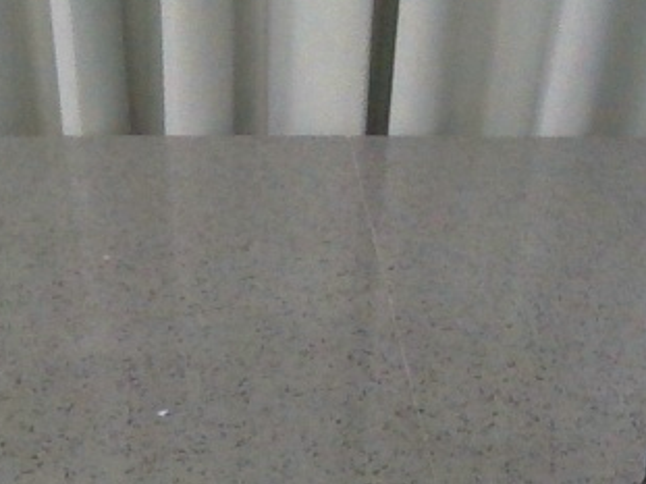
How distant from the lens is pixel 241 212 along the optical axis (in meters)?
0.525

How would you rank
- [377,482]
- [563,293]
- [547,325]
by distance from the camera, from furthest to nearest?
[563,293] > [547,325] > [377,482]

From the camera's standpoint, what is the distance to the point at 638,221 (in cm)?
54.4

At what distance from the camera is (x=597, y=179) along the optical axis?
601mm

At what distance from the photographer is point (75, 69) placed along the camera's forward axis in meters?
0.630

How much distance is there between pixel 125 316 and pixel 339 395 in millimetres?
120

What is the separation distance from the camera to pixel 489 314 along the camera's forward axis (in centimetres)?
43.6

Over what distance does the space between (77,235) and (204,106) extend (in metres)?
0.207

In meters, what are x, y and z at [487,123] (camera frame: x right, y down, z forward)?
(0.134, -0.098, 0.714)

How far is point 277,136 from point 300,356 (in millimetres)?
285

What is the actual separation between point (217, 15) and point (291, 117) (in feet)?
0.339

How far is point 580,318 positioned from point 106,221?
279 mm

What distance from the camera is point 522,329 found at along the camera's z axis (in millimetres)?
426

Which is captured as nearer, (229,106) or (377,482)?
(377,482)

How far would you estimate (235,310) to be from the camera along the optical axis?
42.5 centimetres

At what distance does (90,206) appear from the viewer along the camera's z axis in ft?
1.720

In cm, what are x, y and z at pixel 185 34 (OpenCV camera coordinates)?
(-10.5, -15.9, 63.1)

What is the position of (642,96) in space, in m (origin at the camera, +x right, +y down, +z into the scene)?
(0.256, -0.117, 0.709)

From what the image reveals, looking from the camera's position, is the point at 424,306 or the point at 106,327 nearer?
the point at 106,327

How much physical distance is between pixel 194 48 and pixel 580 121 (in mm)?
316

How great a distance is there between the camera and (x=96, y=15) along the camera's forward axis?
62.3cm

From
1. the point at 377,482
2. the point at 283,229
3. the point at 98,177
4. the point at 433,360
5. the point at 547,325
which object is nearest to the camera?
the point at 377,482

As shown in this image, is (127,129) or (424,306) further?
(127,129)
